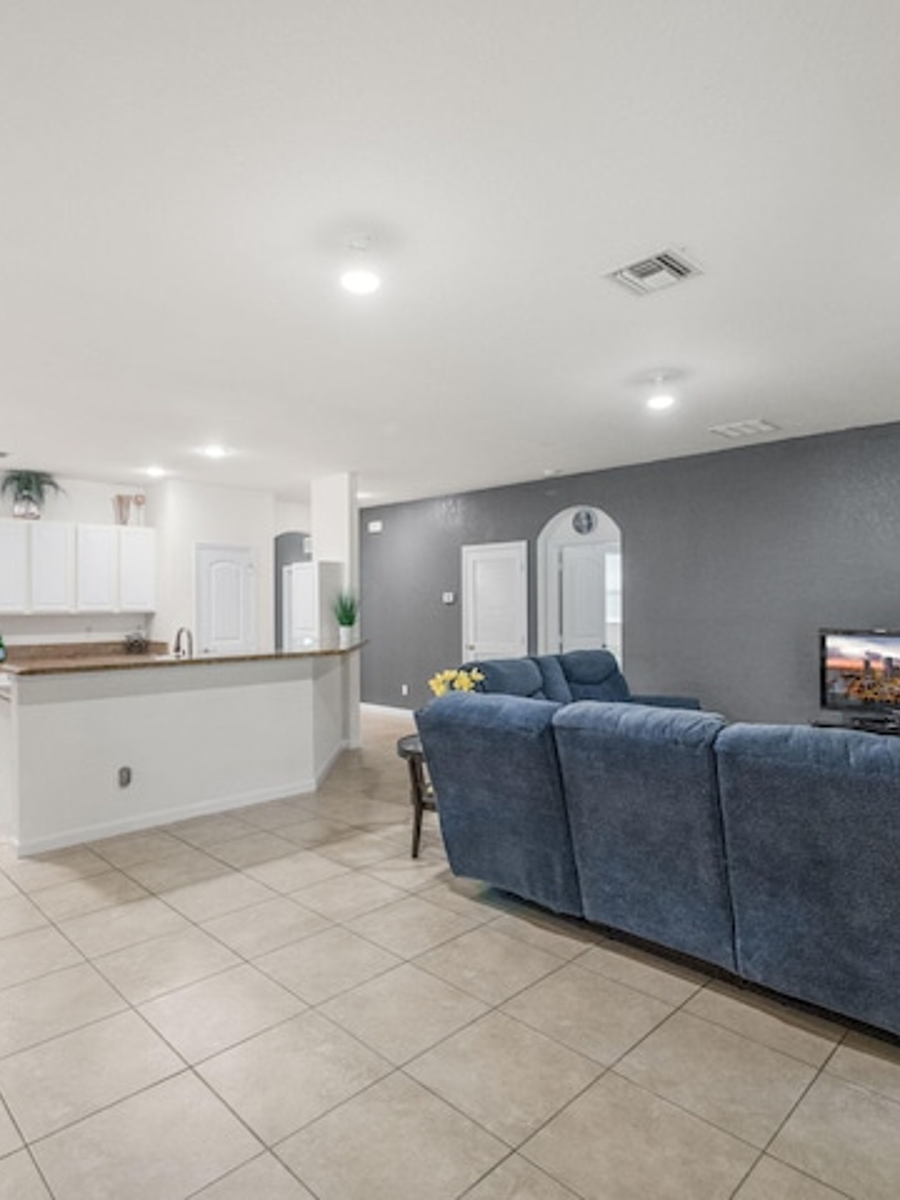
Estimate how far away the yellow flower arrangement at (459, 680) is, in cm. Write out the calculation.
Edges: (427, 685), (484, 677)
Physical span: about 31.3 cm
Span in pixels = sqrt((484 - 427)^2 + (685 - 677)^2) = 58 px
Focal length: about 730 px
Depth = focal length * physical span / span in pixels = 730 * 31.3 / 58 = 393.9 cm
